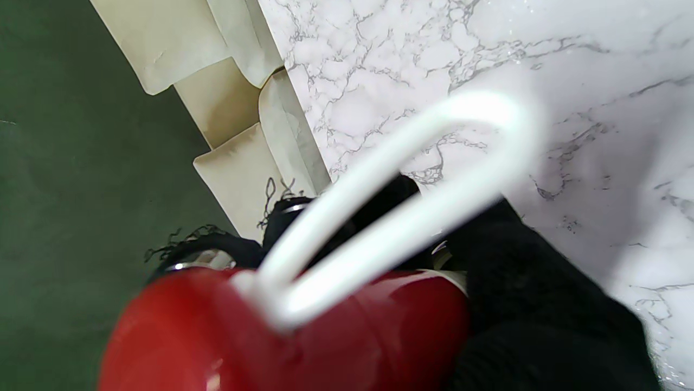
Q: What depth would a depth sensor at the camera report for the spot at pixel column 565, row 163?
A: about 23.3 centimetres
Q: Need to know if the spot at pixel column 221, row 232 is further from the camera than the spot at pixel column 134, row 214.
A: yes
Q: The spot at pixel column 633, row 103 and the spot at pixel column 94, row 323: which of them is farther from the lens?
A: the spot at pixel column 94, row 323
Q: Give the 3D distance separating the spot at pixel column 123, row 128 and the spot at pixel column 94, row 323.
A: about 34.2 centimetres
